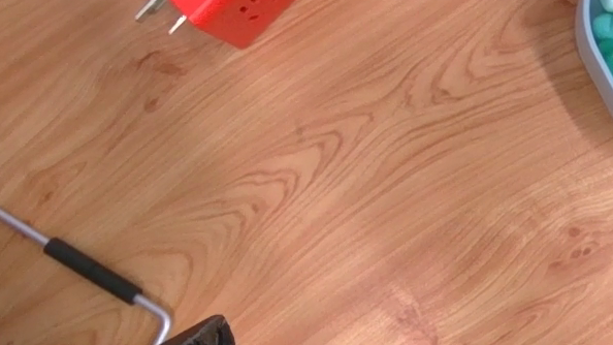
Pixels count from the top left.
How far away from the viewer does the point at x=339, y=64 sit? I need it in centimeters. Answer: roughly 34.0 centimeters
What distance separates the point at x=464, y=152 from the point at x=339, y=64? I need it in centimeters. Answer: roughly 7.5 centimeters
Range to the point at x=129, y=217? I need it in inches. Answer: roughly 14.5 inches
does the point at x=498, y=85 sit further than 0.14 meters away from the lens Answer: yes
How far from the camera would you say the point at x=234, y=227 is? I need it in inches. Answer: roughly 14.0 inches
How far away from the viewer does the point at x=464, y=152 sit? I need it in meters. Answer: roughly 0.324 meters
